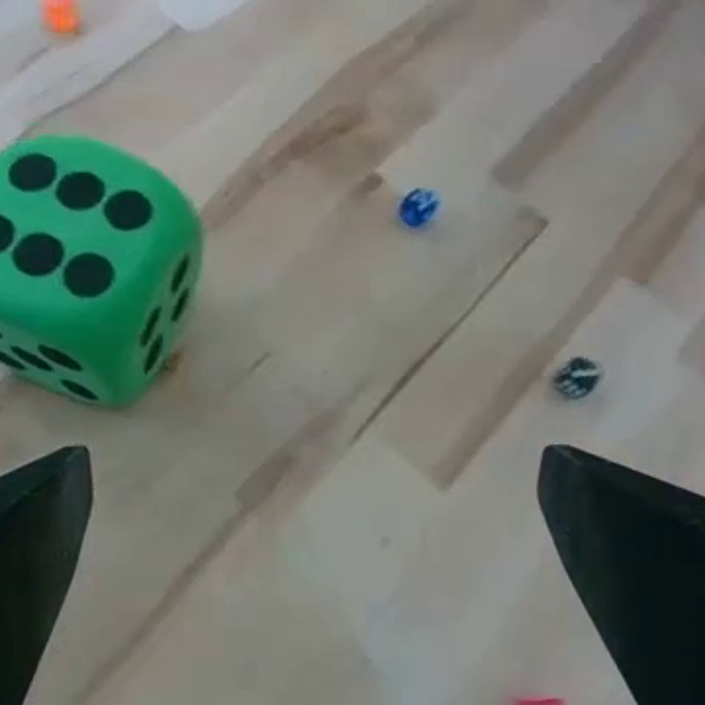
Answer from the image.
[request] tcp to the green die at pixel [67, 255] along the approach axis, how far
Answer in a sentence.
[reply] Depth-wise, along the approach, the green die at pixel [67, 255] lies in front of the fingers by 0.117 meters.
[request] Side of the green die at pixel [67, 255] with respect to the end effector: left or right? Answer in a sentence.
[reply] With respect to the fingers, the green die at pixel [67, 255] is located on the left.
